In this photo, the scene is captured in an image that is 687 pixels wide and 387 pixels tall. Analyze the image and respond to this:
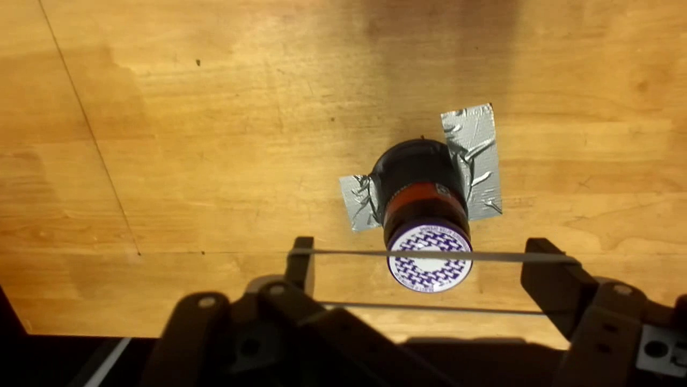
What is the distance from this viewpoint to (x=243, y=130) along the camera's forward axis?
1.379ft

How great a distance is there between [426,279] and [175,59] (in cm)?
32.6

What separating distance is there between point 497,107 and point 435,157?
0.246 feet

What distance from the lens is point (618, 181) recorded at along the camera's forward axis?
0.400m

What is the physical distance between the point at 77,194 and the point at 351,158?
349 mm

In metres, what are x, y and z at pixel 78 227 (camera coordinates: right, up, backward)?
(-0.346, -0.041, -0.512)

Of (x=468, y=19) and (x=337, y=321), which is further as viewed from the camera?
(x=468, y=19)

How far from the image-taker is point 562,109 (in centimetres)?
37.3

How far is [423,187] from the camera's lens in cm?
33.2

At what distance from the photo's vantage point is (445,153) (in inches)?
15.86

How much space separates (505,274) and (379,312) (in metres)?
0.167

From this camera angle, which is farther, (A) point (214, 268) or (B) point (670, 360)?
(A) point (214, 268)

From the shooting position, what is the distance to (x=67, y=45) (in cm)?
40.8

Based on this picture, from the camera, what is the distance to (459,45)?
1.180 feet

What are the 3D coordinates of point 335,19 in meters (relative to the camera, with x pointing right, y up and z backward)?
(-0.009, 0.162, -0.364)

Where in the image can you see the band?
[496,256]

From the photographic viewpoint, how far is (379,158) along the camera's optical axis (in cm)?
41.7

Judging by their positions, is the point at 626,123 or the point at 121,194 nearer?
the point at 626,123
